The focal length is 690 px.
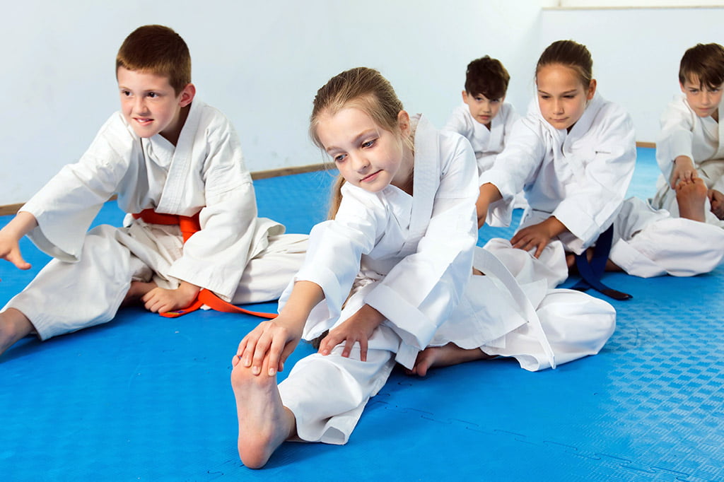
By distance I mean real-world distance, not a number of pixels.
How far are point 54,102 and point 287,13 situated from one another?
5.74 ft

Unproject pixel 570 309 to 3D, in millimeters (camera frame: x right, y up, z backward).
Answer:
(542, -178, -1802)

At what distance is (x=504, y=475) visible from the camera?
4.17 feet

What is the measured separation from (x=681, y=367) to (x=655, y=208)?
1560 millimetres

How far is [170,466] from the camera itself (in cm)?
132

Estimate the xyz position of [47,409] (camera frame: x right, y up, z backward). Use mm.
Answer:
(-714, -383, -1571)

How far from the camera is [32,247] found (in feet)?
9.77

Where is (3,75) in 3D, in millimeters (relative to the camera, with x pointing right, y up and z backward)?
(-1808, 835, -3484)

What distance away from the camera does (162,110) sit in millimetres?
2113

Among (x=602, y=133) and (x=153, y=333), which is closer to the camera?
(x=153, y=333)

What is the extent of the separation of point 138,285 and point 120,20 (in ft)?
7.23

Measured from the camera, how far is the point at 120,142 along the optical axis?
7.08ft

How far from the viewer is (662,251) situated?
2553 millimetres

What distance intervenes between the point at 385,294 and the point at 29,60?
2.85 metres

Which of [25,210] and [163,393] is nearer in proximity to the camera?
[163,393]

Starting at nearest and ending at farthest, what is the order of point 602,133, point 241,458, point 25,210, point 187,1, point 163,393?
point 241,458 < point 163,393 < point 25,210 < point 602,133 < point 187,1

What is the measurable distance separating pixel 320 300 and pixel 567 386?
2.18 feet

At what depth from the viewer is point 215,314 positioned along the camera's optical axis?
2.18m

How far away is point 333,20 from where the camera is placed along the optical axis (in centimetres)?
507

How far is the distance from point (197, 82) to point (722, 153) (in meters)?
2.96

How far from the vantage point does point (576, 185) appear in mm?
2508

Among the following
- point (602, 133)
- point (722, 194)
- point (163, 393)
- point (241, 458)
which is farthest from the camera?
point (722, 194)

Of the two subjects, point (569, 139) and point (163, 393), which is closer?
point (163, 393)
